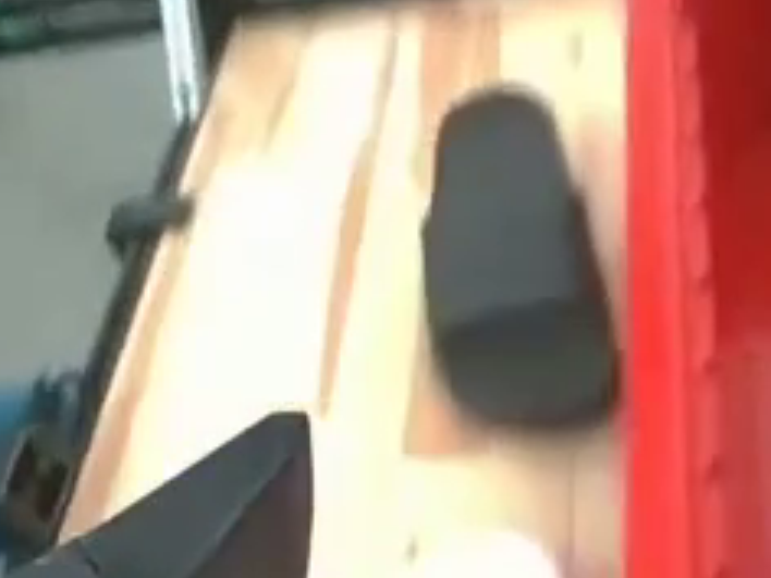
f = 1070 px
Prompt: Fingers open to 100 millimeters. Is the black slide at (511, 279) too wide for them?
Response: No.

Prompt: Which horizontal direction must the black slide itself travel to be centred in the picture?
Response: Left.

